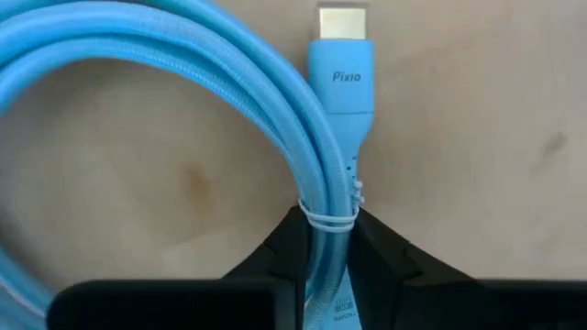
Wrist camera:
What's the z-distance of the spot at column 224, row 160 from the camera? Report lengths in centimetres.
It's about 11.1 cm away.
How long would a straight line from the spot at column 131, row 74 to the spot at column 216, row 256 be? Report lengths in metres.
I'd say 0.076 m.
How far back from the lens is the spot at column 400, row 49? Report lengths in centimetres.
I'd estimate 10.5 cm.
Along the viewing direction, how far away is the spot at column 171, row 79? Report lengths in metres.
Looks like 0.103 m.
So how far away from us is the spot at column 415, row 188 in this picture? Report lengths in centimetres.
Roughly 11.9 cm from the viewpoint.
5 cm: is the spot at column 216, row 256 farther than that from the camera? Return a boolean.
true
